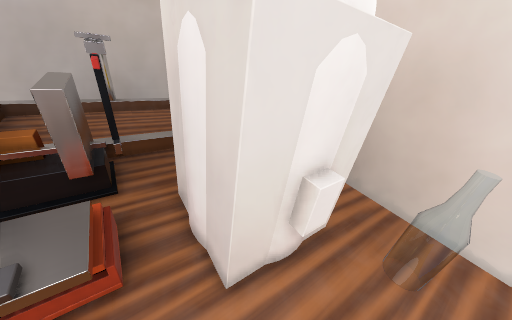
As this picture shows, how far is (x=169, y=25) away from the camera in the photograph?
0.972ft

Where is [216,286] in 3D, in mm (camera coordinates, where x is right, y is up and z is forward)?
(-68, -219, 330)

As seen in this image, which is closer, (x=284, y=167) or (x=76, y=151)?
(x=284, y=167)

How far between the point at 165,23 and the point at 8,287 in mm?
389

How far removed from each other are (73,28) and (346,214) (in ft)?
5.317

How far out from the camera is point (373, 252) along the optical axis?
0.431m

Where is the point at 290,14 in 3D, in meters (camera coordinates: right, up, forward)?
(0.028, 0.118, 0.155)

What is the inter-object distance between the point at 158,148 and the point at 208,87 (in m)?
0.554

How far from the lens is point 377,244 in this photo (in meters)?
0.452

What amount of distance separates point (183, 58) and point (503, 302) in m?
0.714

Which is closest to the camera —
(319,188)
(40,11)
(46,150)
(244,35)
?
(244,35)

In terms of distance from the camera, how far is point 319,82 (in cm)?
21.0

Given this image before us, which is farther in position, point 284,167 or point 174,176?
point 174,176

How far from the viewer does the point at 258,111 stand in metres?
0.184

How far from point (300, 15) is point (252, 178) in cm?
16.3

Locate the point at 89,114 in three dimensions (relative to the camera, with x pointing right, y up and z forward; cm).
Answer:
(-77.9, 21.3, 89.3)

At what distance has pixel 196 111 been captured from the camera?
25.8 centimetres

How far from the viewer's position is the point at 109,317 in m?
0.276

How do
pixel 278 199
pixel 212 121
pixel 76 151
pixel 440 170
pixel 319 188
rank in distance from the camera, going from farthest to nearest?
pixel 440 170 → pixel 76 151 → pixel 278 199 → pixel 319 188 → pixel 212 121

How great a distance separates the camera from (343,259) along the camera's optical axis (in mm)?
406

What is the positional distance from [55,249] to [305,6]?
401 millimetres

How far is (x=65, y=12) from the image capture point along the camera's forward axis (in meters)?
1.011

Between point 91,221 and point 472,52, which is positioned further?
point 472,52
